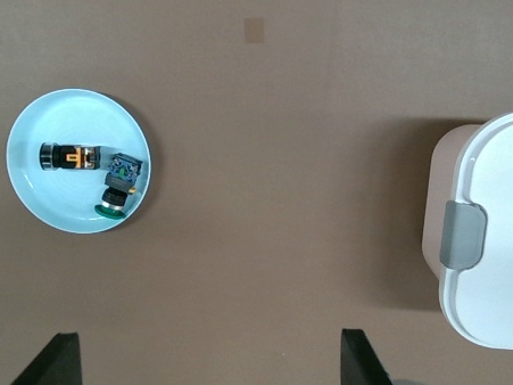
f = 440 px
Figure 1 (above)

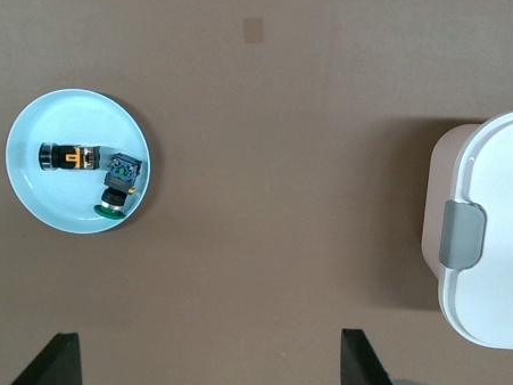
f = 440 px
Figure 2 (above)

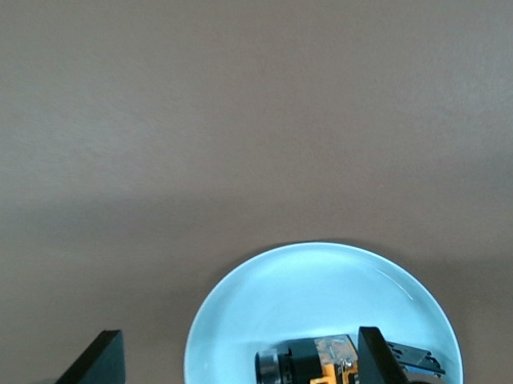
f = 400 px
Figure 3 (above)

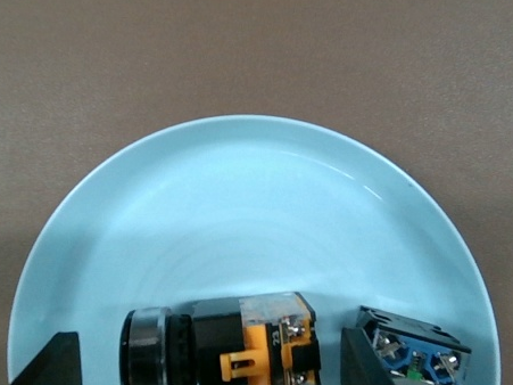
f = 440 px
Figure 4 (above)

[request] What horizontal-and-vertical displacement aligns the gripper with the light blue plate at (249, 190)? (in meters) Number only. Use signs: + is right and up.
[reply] [+0.014, +0.053]
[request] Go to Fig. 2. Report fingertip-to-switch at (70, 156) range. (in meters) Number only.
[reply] 0.423
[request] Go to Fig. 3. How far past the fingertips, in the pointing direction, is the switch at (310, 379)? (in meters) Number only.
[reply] 0.071
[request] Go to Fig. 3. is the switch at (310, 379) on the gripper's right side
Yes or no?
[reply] Yes.
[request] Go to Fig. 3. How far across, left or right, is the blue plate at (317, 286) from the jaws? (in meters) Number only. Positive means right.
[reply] +0.043
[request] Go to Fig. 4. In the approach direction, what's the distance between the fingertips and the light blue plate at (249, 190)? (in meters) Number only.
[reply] 0.021
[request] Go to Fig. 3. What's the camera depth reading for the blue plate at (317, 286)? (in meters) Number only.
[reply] 0.270
